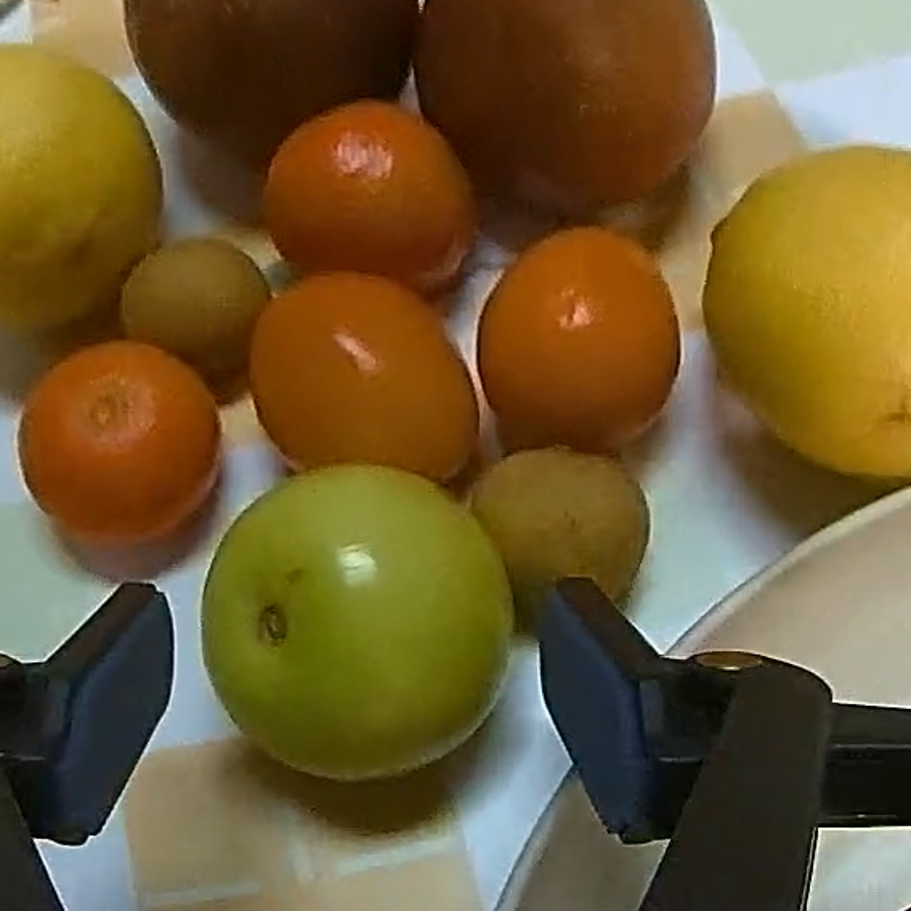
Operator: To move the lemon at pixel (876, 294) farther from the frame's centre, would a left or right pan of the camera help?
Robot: left
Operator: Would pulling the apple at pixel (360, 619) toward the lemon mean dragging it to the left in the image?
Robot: no
